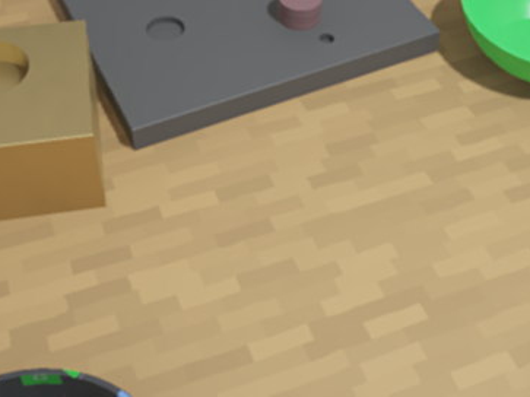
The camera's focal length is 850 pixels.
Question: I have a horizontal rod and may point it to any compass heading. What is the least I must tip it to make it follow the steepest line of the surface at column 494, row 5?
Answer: 48 deg

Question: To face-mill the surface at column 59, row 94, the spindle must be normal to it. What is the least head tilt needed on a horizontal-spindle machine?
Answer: 90 deg

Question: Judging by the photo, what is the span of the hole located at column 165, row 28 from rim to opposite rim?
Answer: 1 inch

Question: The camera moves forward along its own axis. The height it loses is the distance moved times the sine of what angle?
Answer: 51 deg

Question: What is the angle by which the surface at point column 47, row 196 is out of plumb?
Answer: 0 deg

